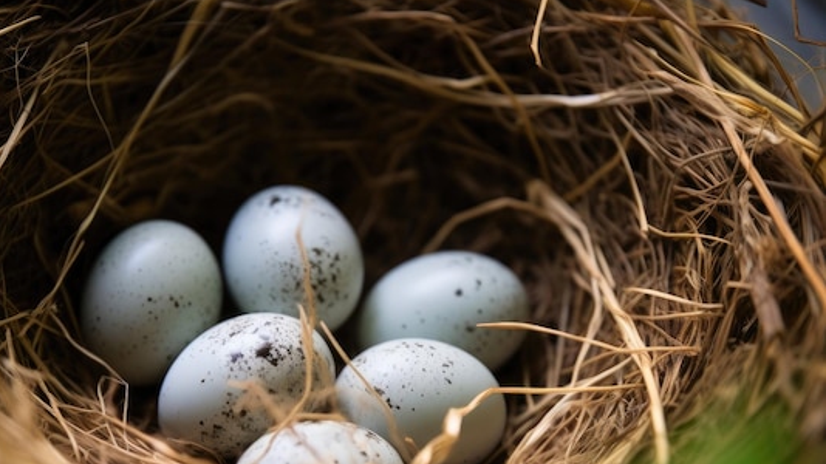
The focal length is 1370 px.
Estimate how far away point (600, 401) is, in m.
0.18
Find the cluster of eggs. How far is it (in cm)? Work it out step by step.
Location: (291, 356)
Edge pixels: (81, 307), (492, 375)
Apparent span = √((492 - 81)² + (375 - 307)²) = 417 px
Actual span ≈ 5.7 cm
Distance from the camera = focal length × actual span / apparent span = 1370 × 5.7 / 417 = 18.7 cm
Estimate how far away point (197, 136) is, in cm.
20.4
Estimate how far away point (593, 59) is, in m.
0.19
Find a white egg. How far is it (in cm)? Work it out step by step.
Location: (231, 375)
Edge pixels: (160, 423), (324, 339)
Apparent span = √((324 - 160)² + (423 - 339)²) = 184 px
Actual span ≈ 2.4 cm
Distance from the camera = focal length × actual span / apparent span = 1370 × 2.4 / 184 = 17.9 cm
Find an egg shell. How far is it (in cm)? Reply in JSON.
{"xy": [308, 460], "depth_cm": 16.5}
